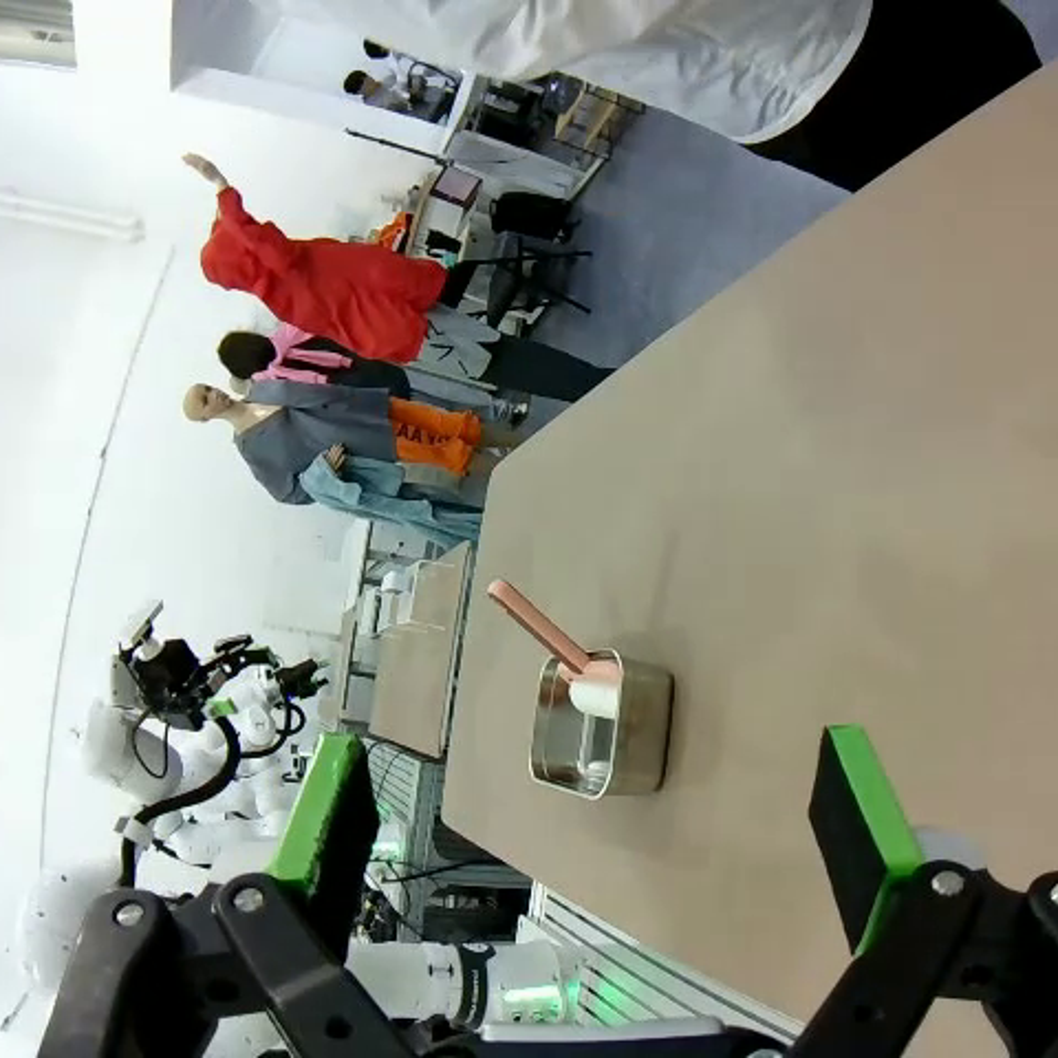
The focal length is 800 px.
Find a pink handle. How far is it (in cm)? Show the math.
Pixel: (547, 633)
Edges: (492, 582), (583, 666)
Size in pixels = √((583 - 492)² + (666 - 582)²) = 124 px
Real size ≈ 10.6 cm
Distance = focal length · real size / size in pixels = 800 · 10.6 / 124 = 68.4 cm
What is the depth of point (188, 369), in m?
4.498
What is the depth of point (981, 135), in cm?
44.7
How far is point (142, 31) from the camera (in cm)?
295.9
